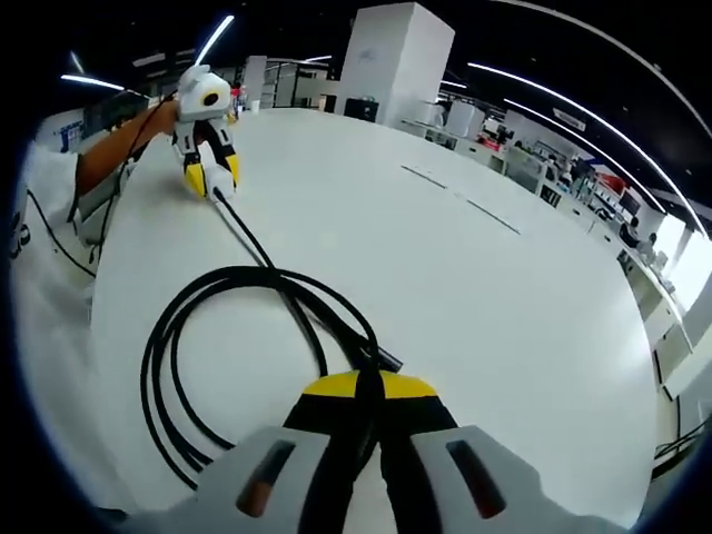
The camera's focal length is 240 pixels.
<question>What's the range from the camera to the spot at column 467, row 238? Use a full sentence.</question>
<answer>From the look of it, the spot at column 467, row 238 is 0.292 m from the camera.</answer>
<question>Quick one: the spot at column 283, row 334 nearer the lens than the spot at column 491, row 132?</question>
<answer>yes</answer>
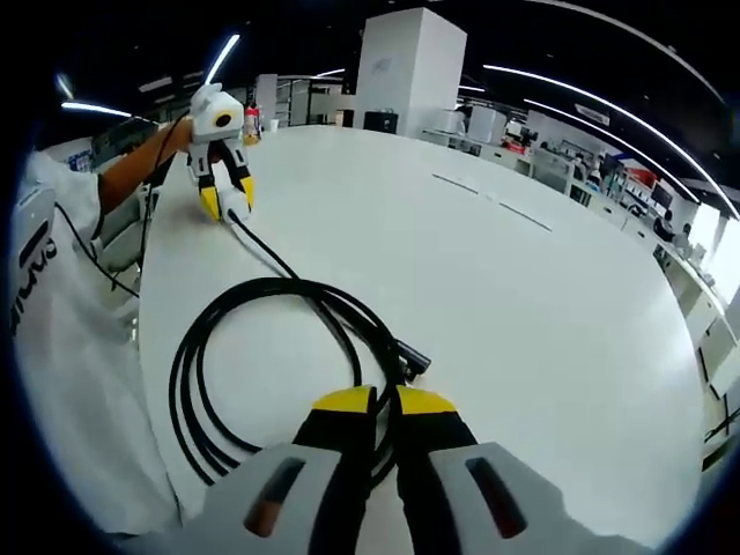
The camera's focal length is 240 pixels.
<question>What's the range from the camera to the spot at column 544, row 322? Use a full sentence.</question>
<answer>From the look of it, the spot at column 544, row 322 is 0.187 m from the camera.</answer>
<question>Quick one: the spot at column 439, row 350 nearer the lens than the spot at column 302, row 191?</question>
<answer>yes</answer>
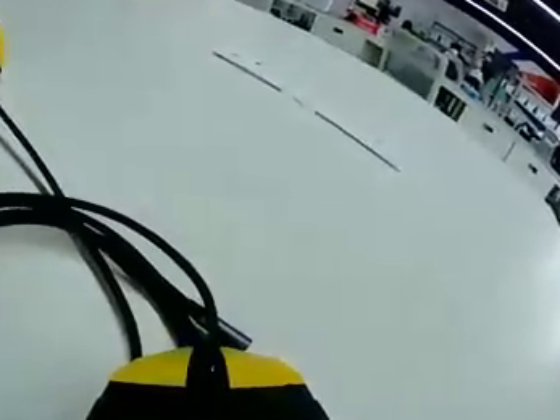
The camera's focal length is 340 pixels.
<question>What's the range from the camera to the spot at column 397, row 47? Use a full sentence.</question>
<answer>From the look of it, the spot at column 397, row 47 is 1.804 m from the camera.</answer>
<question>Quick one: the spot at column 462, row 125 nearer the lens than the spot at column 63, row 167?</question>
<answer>no</answer>
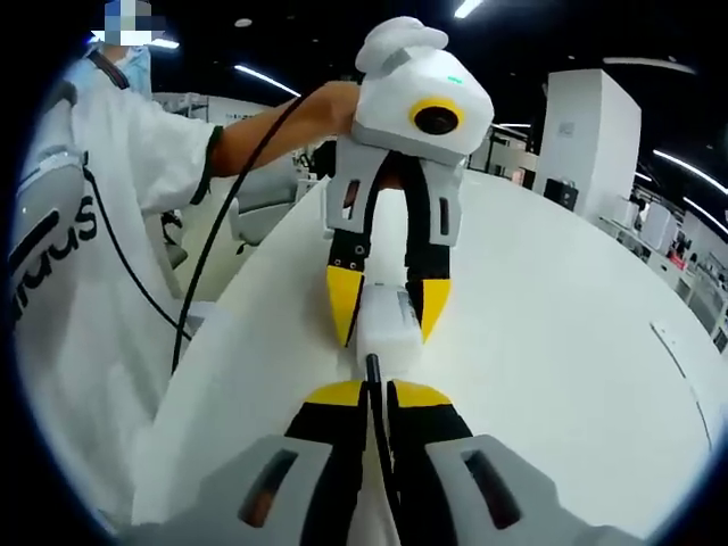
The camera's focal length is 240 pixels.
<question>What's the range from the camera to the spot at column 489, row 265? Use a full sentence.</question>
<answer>From the look of it, the spot at column 489, row 265 is 0.283 m from the camera.</answer>
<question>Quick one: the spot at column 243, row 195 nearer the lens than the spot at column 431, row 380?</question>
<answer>no</answer>
